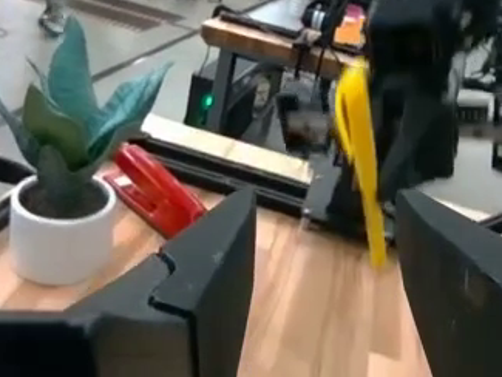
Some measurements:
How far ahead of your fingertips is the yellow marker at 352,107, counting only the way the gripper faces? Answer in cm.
Approximately 20.2 cm
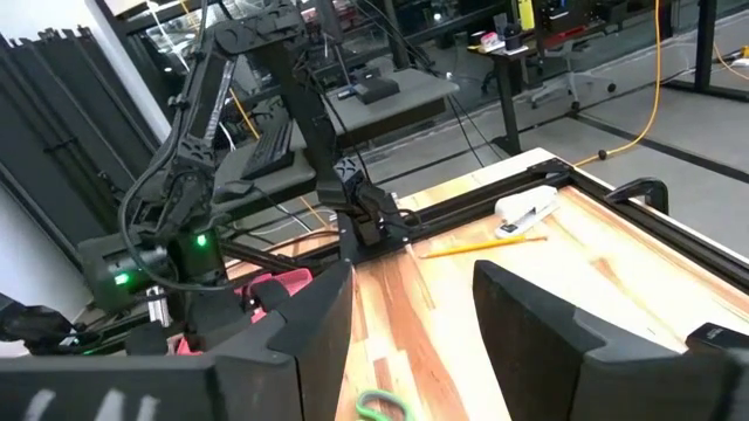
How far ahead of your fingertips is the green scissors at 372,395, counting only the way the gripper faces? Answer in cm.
Approximately 23.2 cm
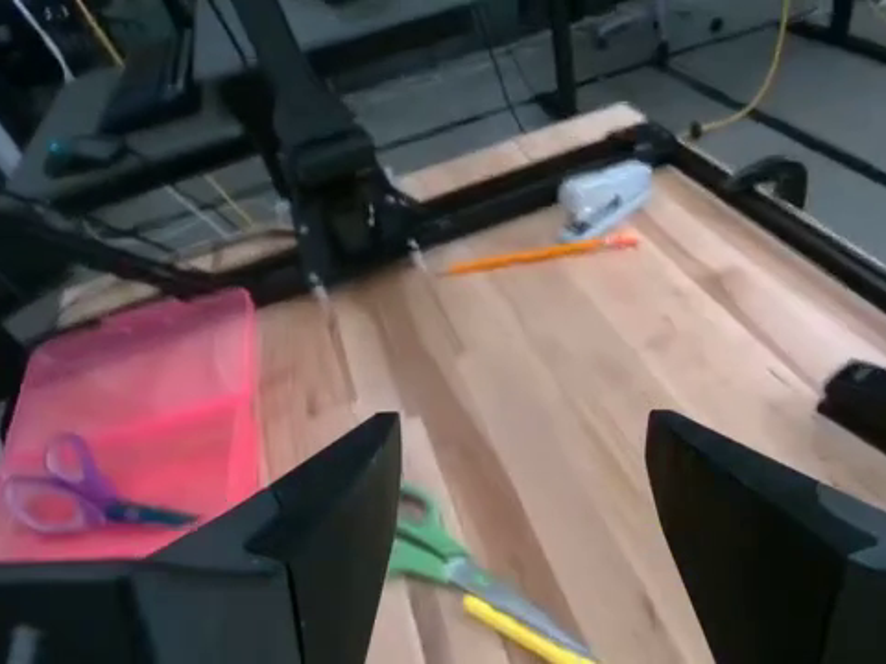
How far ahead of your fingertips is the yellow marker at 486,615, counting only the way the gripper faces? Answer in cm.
Approximately 17.2 cm
